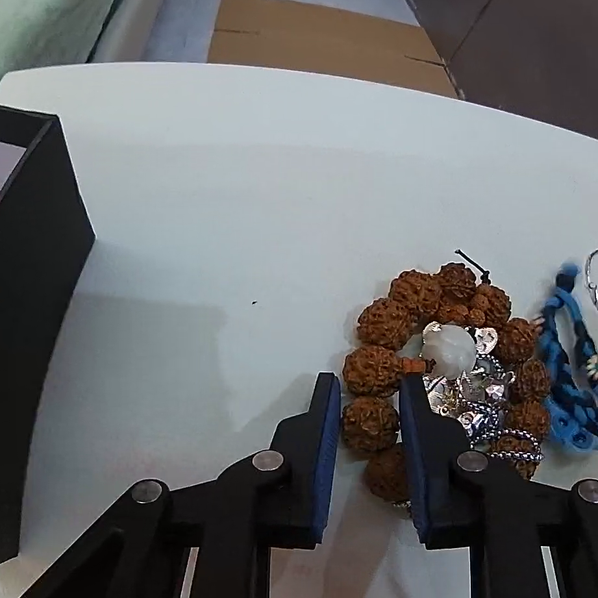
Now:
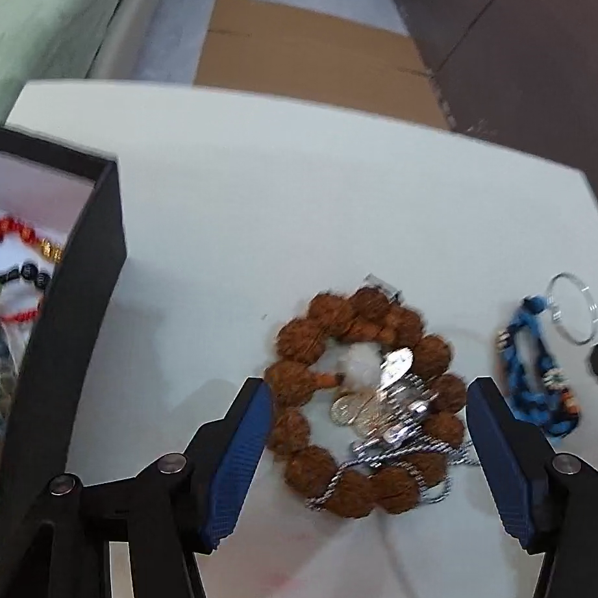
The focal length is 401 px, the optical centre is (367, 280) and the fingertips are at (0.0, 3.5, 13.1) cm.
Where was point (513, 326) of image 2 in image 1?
[549, 307]
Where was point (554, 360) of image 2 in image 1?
[595, 346]
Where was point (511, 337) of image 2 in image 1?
[547, 321]
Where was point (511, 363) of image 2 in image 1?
[548, 351]
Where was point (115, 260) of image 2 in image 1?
[75, 238]
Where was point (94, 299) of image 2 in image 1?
[48, 279]
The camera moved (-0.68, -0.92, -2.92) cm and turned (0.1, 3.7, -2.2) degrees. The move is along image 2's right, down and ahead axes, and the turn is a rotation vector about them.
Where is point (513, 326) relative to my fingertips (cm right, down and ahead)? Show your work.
In image 1: (549, 307)
Lens distortion: large, but it has little effect on this depth
With the camera's turn undone = (549, 307) rotated by (-0.1, -3.7, 2.2) degrees = (518, 313)
Disparity in y = 313 - 326 = -13 px
Pixels from centre = 313 - 280 = 33 px
Depth = (focal length * move down - pixels from centre * move ahead) / disparity = (401 * (-0.92) - 33 * (-2.92)) / (-13) = (-368.92 - (-96.36)) / (-13) = -272.56 / (-13) = 21.0 cm
Right of the camera: about 8.1 cm
Down from the camera: about 2.5 cm
Offset = (right, down, depth) - fingertips = (8.1, 2.5, 21.0) - (0.0, 3.5, 13.1) = (8.1, -1.0, 7.9) cm
Between the fingers? no
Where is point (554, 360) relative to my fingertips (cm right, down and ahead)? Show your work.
In image 1: (595, 346)
Lens distortion: too large to triangulate
Depth by eye: about 20.7 cm
Right of the camera: about 10.6 cm
Down from the camera: about 4.5 cm
Offset = (right, down, depth) - fingertips = (10.6, 4.5, 20.7) - (0.0, 3.5, 13.1) = (10.6, 1.0, 7.6) cm
Between the fingers? no
